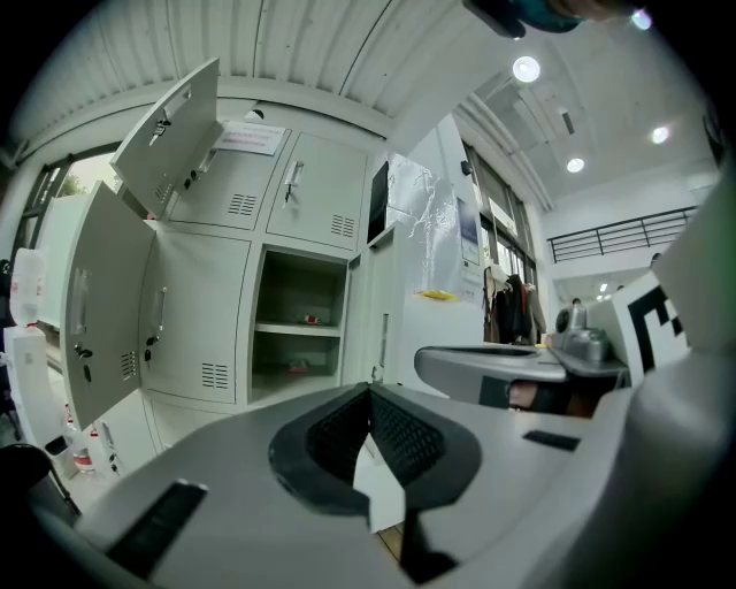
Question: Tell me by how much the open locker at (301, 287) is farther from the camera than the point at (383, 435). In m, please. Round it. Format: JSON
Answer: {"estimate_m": 0.72}

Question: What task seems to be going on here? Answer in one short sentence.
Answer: The robot seems to be opening or closing locker doors.

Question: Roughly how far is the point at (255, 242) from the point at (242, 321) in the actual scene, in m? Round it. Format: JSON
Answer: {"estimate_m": 0.20}

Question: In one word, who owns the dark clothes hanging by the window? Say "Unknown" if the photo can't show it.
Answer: Unknown

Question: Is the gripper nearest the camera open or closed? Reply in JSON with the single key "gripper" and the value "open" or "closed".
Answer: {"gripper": "closed"}

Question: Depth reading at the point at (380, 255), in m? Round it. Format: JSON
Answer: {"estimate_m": 0.35}

